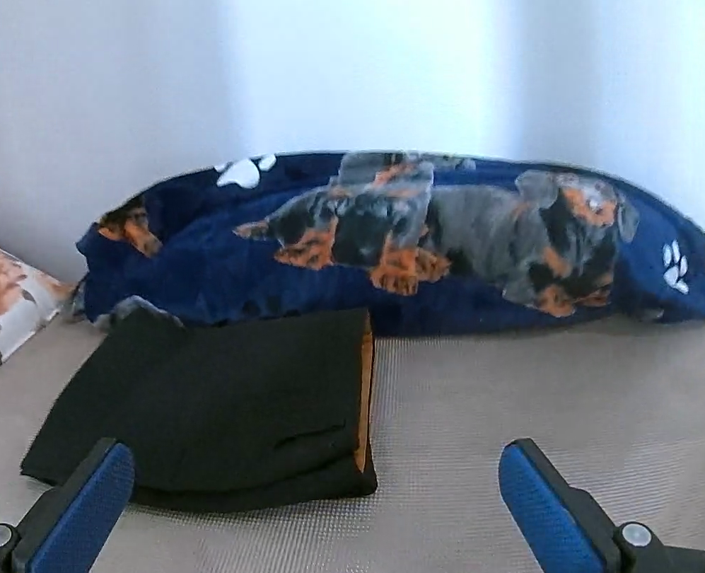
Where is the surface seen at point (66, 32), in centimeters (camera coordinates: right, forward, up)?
(-41.6, 46.8, 39.6)

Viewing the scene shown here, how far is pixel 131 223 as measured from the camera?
1.610ft

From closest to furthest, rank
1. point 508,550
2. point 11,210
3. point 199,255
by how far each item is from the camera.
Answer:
point 508,550
point 199,255
point 11,210

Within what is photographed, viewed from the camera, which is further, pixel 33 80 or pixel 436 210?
pixel 33 80

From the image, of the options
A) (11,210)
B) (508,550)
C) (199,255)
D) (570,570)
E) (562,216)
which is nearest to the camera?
(570,570)

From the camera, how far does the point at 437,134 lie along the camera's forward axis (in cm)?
50.6

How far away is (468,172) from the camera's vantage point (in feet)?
1.516

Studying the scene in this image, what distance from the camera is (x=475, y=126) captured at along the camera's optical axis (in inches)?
19.44

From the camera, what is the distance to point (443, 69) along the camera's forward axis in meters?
0.467

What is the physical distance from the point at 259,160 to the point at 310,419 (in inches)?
14.14

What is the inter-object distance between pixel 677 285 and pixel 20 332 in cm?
82.4

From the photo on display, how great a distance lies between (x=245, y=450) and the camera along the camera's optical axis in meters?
0.273

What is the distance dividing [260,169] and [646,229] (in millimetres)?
467

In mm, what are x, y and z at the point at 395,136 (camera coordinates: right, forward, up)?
(55, 515, 185)

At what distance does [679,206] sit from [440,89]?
1.224 feet

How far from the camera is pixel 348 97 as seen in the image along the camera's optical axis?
19.65 inches

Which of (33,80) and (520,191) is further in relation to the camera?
(33,80)

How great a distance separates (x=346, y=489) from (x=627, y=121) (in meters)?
0.532

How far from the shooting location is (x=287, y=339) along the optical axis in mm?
371

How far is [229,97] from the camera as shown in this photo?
51.1 centimetres

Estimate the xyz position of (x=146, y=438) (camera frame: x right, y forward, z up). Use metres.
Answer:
(-0.154, 0.287, -0.113)

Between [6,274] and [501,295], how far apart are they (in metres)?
0.648

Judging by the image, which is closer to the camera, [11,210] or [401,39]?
[401,39]
